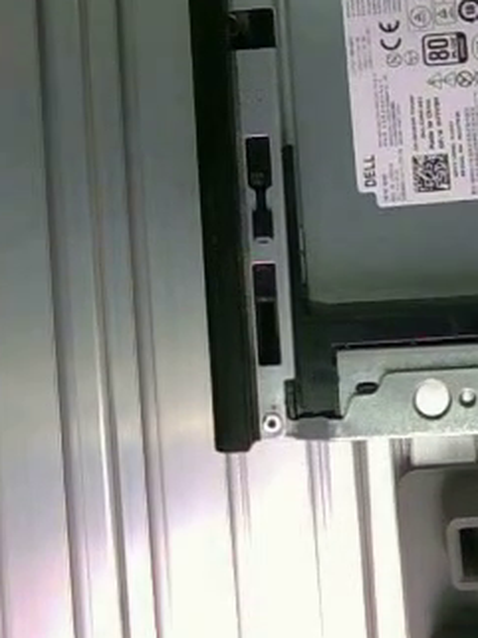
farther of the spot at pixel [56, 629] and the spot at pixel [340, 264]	The spot at pixel [56, 629]
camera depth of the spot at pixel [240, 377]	211 mm
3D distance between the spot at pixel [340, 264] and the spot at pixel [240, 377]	40 mm
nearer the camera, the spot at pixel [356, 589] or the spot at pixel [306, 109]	The spot at pixel [306, 109]
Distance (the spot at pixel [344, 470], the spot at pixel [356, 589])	57 mm
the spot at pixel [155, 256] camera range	389 mm
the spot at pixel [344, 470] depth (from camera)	383 mm
